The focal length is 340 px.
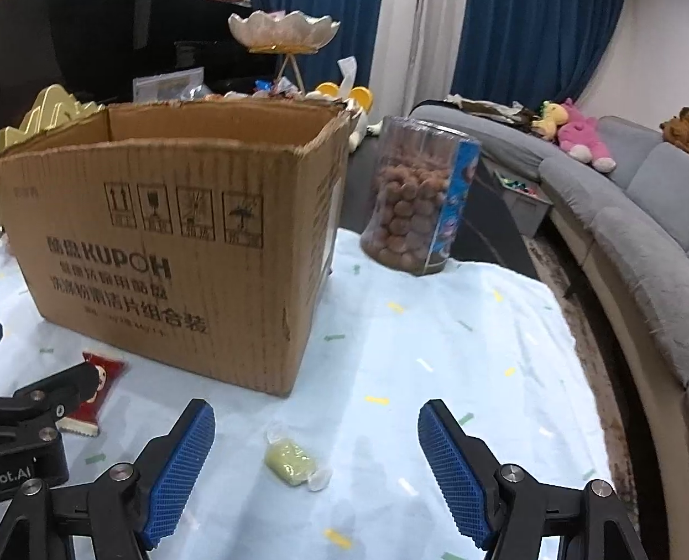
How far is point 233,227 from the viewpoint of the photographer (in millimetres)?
131

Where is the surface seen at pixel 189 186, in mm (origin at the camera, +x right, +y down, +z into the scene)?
(-61, -38, 122)

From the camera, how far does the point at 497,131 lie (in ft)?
5.205

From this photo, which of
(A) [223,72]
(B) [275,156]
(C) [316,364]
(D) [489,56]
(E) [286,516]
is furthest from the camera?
(D) [489,56]

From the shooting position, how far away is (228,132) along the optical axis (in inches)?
9.71

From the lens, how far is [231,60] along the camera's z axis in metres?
1.720

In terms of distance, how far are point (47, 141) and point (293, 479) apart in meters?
0.303

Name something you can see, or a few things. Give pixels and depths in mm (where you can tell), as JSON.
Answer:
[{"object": "red packet", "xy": [99, 388]}, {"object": "grey sofa", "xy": [654, 239]}, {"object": "box", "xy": [179, 239], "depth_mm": 138}, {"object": "small yellow-green wrapped candy", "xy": [292, 463], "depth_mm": 158}]

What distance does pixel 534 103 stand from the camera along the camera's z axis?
2024 millimetres

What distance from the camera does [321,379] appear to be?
0.218 metres

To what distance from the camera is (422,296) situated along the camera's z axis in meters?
0.304

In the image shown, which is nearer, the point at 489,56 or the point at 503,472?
the point at 503,472

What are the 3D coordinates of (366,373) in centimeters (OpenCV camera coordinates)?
(1.5, 6.4, 22.6)

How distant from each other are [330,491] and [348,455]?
0.083 feet

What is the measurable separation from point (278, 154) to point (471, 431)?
0.644ft

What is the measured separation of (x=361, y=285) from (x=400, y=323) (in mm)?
54

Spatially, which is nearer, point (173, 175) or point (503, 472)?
point (503, 472)

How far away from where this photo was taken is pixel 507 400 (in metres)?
0.220
